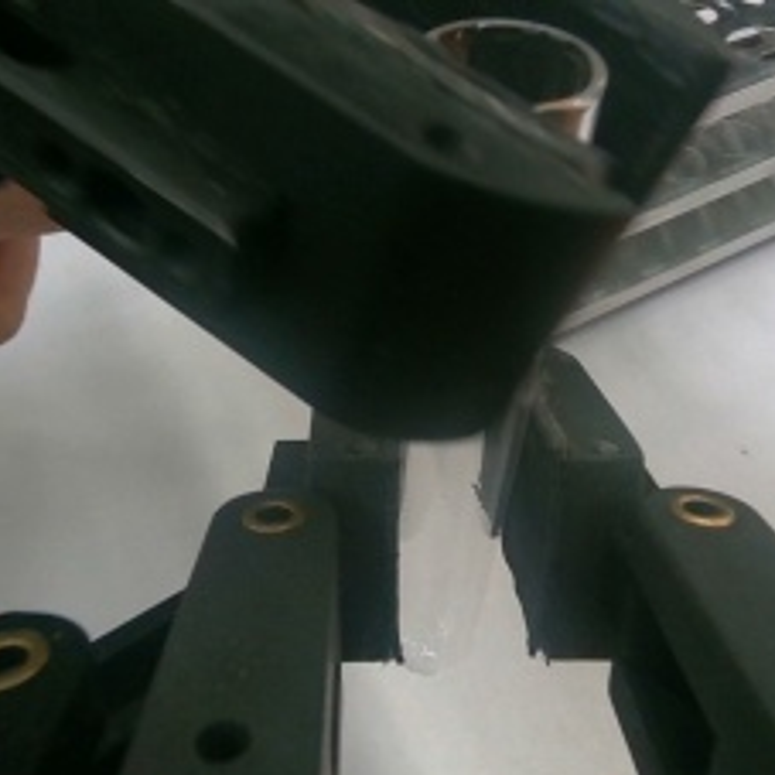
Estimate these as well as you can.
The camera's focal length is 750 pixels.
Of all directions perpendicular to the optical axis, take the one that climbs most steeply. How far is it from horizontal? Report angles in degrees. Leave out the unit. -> 40
